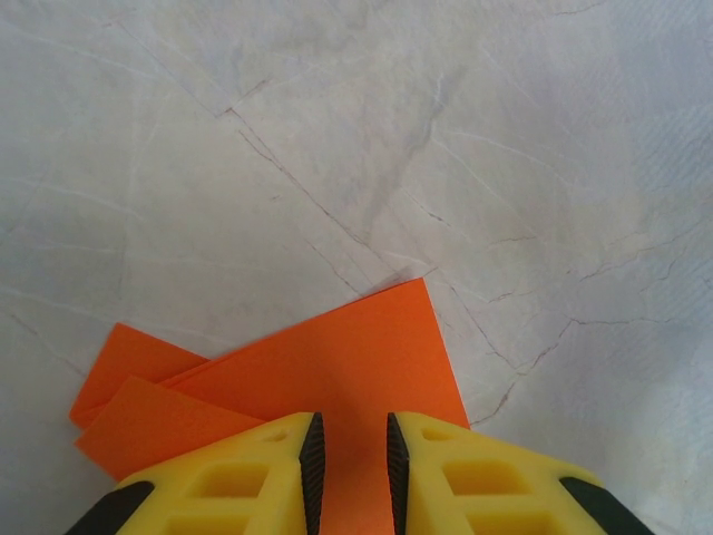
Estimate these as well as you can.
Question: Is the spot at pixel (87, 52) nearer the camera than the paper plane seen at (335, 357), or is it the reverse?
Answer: The spot at pixel (87, 52) is in front.

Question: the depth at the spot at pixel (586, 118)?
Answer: Maybe 0.168 m.

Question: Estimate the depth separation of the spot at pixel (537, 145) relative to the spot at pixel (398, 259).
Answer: Roughly 0.037 m farther from the camera.

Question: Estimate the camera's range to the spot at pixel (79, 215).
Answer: 0.072 m from the camera.

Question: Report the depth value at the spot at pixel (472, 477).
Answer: Close to 0.070 m.

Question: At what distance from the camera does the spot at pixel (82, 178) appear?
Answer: About 0.072 m from the camera.

